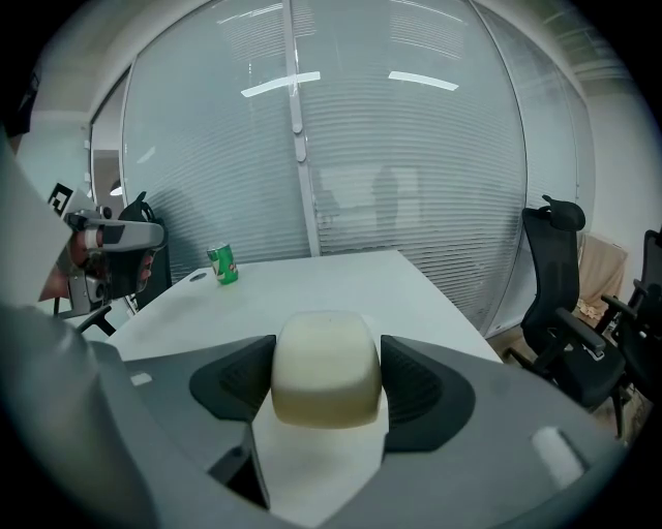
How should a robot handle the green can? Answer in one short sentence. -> Grip it gently around the sides and keep it upright so it doesn't dent or spill.
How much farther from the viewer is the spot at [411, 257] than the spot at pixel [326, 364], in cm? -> 50 cm
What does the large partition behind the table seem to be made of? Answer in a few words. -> Glass panels with metal frames
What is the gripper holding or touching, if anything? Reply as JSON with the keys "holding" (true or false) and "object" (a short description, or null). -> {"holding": true, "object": "pale cream-coloured block-like object with rounded edges"}
